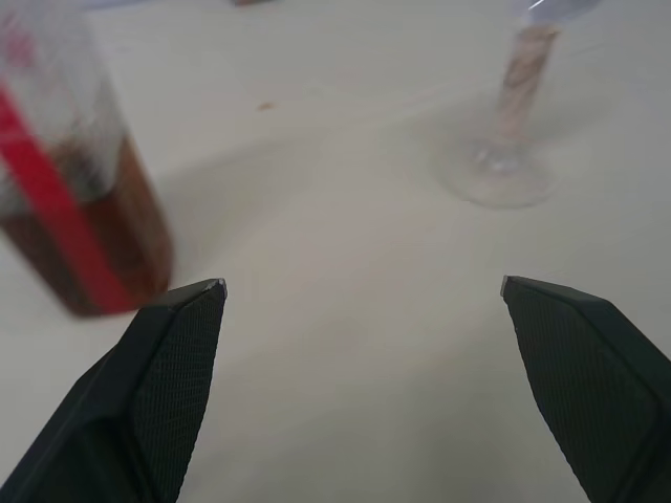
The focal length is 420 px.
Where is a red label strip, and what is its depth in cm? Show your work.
Pixel: (49, 198)
Endpoints: (36, 215), (71, 194)
Size in the image = √((71 - 36)² + (215 - 194)²) = 41 px
Real size ≈ 1.3 cm
Distance from the camera = focal length × real size / size in the image = 420 × 1.3 / 41 = 13.3 cm
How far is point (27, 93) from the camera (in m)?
0.11
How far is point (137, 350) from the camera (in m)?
0.07
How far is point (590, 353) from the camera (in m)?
0.07
